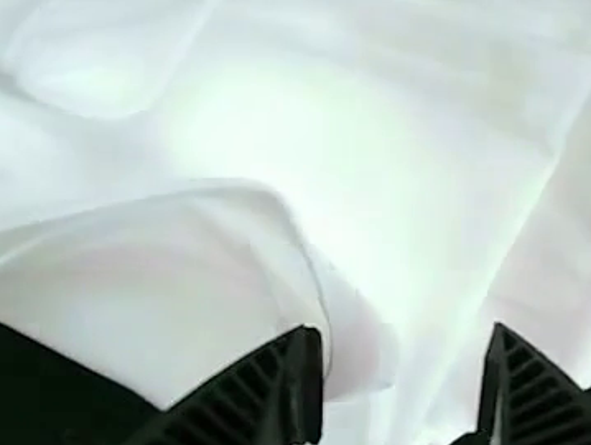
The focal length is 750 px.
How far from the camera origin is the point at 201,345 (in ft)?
0.570

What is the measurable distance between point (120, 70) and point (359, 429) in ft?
0.332

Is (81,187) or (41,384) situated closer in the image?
(81,187)

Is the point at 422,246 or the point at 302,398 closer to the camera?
the point at 302,398

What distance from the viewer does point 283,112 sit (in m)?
0.157

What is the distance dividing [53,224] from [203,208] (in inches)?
1.29

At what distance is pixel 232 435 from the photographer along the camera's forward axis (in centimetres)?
10.1

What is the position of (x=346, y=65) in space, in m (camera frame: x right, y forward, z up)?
(0.011, 0.154, 0.032)

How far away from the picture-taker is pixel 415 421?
18.1 cm

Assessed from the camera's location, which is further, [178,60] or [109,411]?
[109,411]

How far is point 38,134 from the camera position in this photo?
161mm

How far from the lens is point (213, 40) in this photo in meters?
0.154

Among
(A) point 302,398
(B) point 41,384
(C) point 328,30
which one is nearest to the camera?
(A) point 302,398

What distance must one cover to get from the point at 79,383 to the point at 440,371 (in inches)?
3.71

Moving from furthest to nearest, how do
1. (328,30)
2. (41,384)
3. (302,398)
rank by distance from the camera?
(41,384), (328,30), (302,398)

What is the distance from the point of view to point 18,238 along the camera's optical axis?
167mm

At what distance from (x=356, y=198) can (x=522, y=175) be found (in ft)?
0.119

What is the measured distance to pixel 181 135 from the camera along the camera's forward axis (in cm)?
15.9

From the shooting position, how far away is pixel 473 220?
162 millimetres

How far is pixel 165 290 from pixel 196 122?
0.130 ft

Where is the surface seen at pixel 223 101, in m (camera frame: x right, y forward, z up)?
(-0.015, 0.157, 0.025)

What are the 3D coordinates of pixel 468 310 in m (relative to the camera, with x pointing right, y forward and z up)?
(0.040, 0.169, -0.020)

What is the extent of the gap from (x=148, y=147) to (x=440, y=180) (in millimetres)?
62
